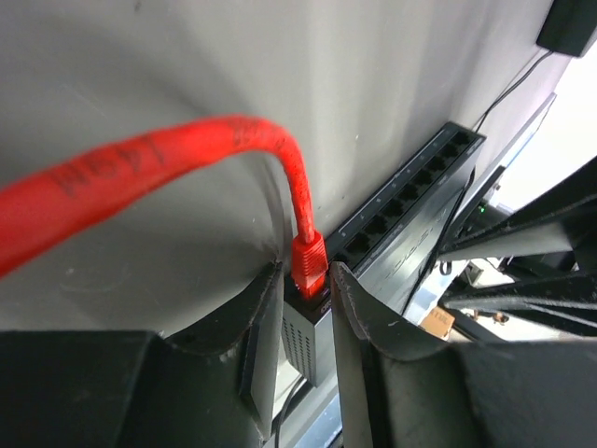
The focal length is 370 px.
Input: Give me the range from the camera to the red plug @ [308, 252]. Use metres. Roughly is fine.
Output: about 0.13 m
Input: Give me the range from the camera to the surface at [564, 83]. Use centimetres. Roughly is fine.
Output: about 62 cm
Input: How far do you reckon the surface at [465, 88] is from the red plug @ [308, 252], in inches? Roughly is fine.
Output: about 6 in
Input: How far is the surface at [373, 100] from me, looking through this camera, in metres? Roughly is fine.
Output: about 0.14 m
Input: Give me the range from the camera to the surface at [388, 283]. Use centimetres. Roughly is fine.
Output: about 22 cm
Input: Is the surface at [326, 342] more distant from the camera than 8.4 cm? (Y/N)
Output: Y
